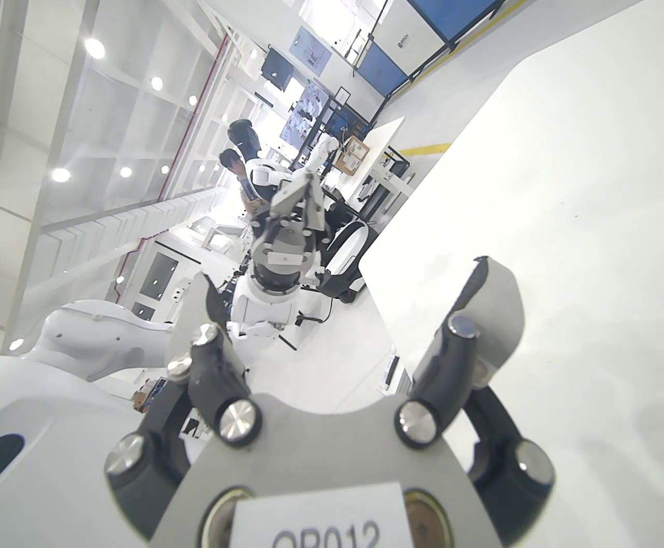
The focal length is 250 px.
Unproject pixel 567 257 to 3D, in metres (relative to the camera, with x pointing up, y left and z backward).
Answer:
(0.003, -0.238, -0.242)

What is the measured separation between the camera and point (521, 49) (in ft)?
5.73

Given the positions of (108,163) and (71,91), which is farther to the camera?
(108,163)

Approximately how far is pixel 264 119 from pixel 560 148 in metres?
6.30

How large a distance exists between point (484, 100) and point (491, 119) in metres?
1.91

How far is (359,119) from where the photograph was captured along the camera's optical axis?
15.331ft

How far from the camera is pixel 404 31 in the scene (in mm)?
3322

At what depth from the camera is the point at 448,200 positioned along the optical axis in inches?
18.16

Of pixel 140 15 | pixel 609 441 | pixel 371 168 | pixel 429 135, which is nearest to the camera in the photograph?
pixel 609 441

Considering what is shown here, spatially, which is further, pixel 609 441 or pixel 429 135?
pixel 429 135

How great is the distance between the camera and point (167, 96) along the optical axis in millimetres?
4469

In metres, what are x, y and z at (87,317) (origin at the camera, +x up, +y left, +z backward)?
(-0.100, 0.431, -0.395)

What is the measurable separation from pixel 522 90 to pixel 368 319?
1.65m

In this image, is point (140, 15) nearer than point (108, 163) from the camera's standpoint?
Yes

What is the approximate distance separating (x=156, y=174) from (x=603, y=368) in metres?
6.95

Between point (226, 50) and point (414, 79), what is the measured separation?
4037mm

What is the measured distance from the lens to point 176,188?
5640 mm

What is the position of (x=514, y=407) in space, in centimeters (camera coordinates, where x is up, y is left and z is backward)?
(-13.6, -16.5, -21.6)

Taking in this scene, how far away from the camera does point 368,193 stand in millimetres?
3301

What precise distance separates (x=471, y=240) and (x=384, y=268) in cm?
20.6

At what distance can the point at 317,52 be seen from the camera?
422.5cm

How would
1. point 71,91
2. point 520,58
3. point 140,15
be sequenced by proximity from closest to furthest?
point 520,58 → point 71,91 → point 140,15

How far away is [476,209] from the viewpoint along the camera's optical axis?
1.264ft
